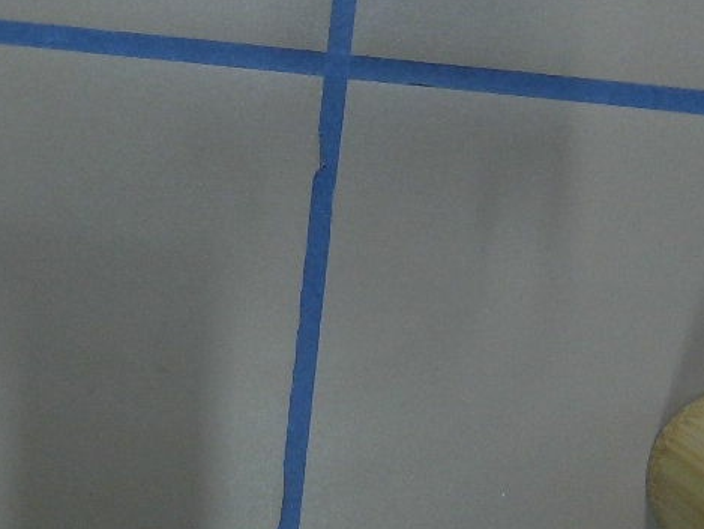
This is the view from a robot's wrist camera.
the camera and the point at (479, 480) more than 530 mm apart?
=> no
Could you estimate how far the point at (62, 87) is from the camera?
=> 290 mm
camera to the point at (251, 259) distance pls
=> 300 mm
